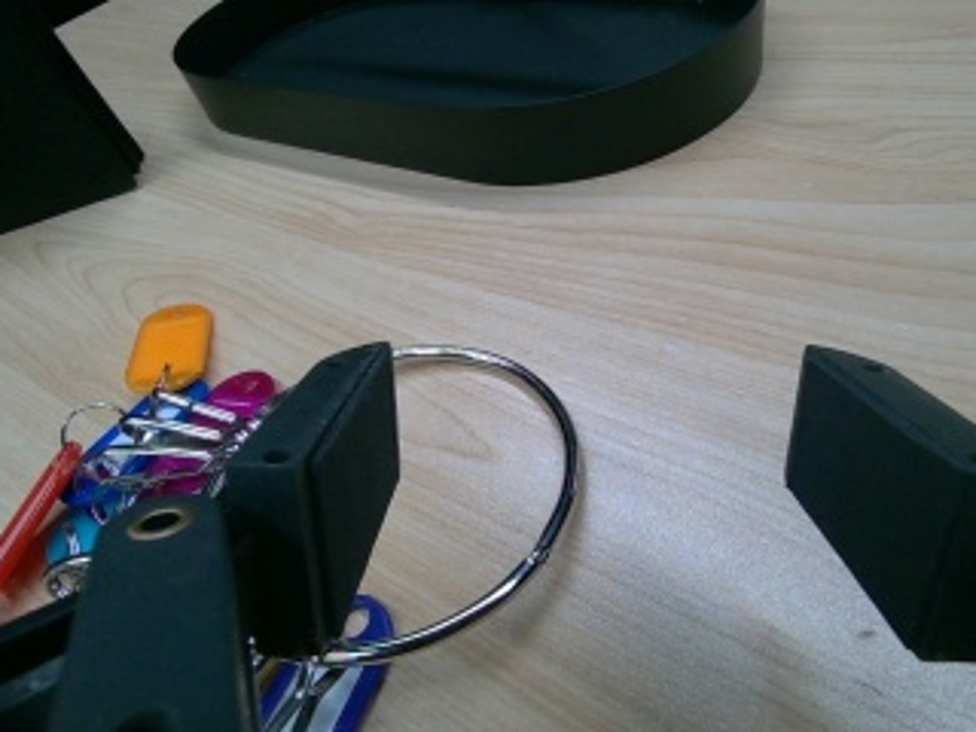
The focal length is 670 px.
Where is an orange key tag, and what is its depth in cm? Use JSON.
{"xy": [175, 337], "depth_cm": 20.4}
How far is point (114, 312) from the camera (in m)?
0.232
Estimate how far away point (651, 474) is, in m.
0.146
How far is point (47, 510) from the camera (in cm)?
15.7
